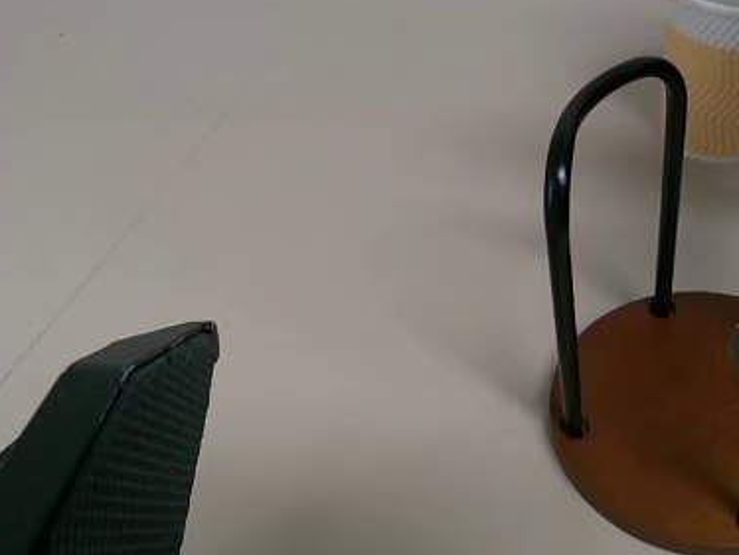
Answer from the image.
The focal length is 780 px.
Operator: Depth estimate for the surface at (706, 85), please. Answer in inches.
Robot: Roughly 13.8 inches
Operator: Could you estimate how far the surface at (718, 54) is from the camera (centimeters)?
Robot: Roughly 33.8 centimeters
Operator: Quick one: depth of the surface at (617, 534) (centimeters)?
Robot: Roughly 25.6 centimeters
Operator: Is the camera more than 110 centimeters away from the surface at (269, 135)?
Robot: No
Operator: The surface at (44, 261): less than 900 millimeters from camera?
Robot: Yes
